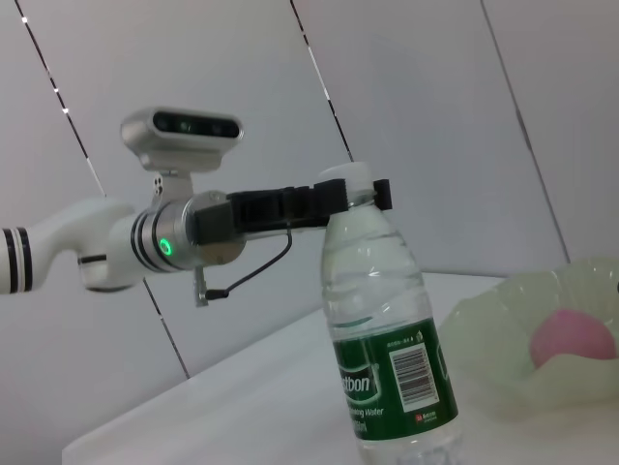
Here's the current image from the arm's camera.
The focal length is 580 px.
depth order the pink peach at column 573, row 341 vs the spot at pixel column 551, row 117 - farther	the spot at pixel column 551, row 117
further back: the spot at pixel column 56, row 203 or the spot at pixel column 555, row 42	the spot at pixel column 56, row 203
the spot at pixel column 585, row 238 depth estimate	66.1 centimeters
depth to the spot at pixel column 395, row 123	88.5 centimeters
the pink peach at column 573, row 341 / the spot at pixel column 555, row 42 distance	30.3 centimeters
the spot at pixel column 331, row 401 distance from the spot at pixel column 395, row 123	44.1 centimeters
